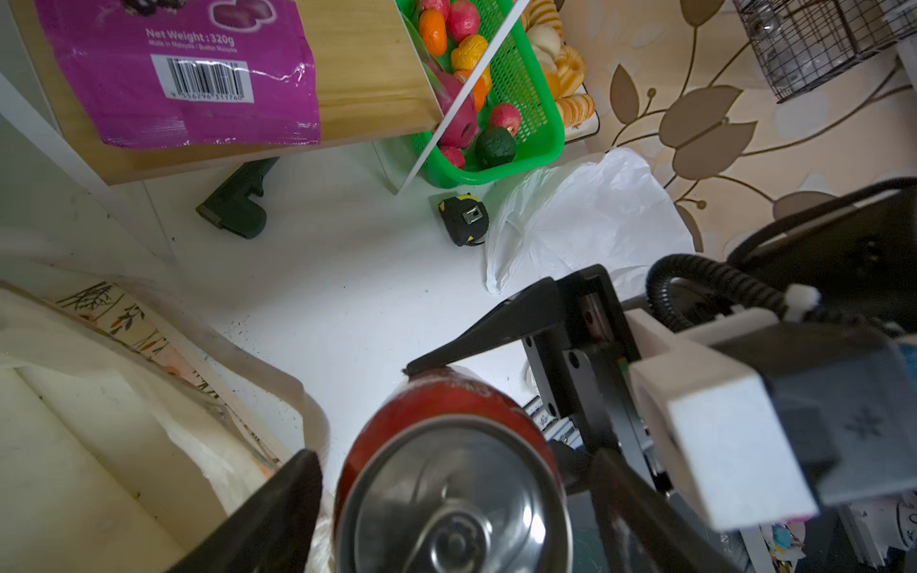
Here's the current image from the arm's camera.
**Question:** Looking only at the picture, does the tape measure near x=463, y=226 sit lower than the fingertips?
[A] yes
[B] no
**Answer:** B

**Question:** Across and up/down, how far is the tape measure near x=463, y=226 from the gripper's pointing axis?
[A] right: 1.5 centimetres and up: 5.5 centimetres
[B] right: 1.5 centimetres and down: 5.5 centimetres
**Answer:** B

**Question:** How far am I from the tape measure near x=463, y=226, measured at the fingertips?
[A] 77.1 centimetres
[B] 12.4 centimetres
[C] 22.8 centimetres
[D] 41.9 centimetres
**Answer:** D

